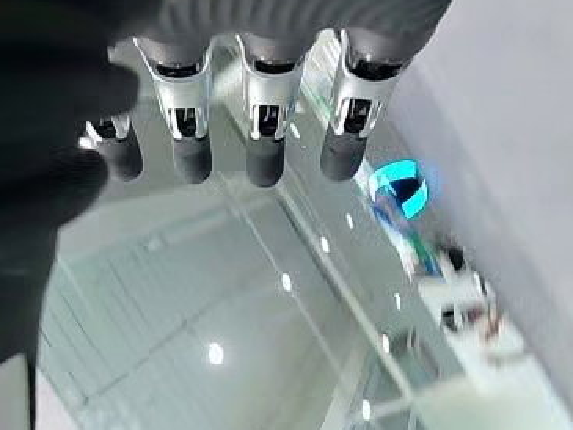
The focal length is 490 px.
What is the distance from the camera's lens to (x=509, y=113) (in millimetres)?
487

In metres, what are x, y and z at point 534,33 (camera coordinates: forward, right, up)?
(0.470, 0.203, 0.146)

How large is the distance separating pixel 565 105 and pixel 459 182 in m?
0.10

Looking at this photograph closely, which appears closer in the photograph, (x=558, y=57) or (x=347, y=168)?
(x=347, y=168)

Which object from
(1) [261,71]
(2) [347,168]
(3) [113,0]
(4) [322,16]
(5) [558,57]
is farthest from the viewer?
(5) [558,57]

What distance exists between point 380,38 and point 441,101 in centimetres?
40.9

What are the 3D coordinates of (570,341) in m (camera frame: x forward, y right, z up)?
(0.504, 0.274, -0.125)

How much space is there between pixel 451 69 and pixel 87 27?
0.48 metres

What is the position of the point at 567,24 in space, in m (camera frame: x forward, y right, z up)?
(0.461, 0.224, 0.149)

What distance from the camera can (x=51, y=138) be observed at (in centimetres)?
6.4

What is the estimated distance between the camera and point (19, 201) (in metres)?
0.06

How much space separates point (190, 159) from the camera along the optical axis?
17.8 cm

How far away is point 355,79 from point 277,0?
74mm

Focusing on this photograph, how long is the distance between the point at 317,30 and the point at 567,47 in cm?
43.5

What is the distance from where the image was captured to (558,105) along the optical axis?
0.47 meters

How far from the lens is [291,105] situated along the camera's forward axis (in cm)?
17.5

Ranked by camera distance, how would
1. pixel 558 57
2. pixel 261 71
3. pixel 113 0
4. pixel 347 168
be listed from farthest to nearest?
pixel 558 57 > pixel 347 168 > pixel 261 71 > pixel 113 0

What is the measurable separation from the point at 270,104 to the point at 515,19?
0.38 m

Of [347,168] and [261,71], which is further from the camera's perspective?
[347,168]

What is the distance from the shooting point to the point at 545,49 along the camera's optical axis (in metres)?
0.47

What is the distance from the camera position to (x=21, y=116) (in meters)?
0.06

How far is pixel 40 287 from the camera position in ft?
0.24
